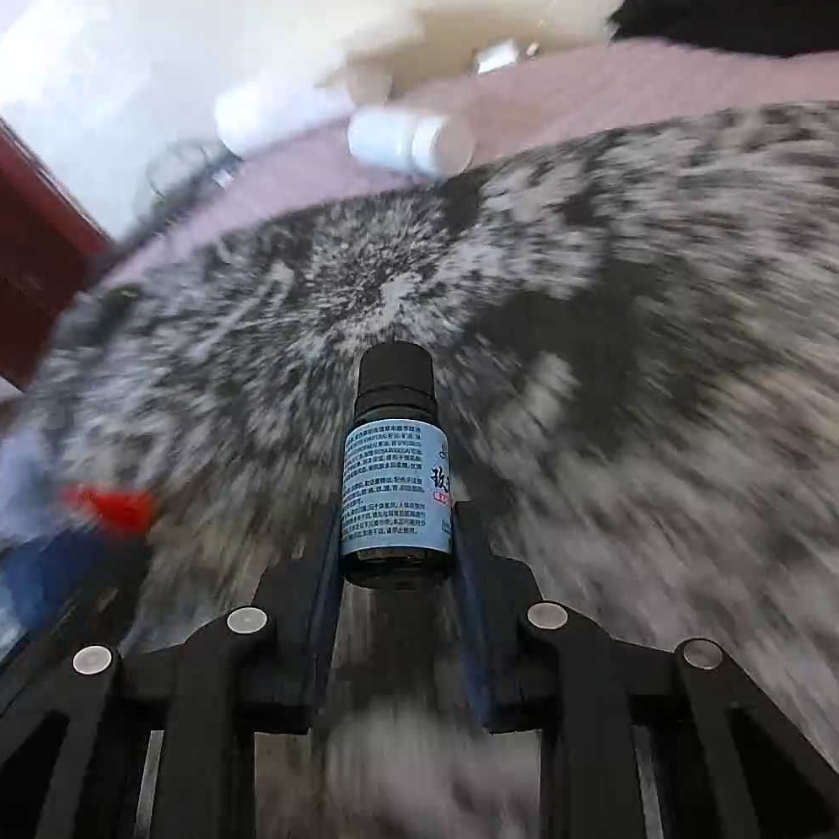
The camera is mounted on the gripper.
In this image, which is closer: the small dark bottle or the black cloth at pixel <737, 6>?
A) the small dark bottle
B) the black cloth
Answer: A
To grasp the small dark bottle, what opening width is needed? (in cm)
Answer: 2.4 centimeters.
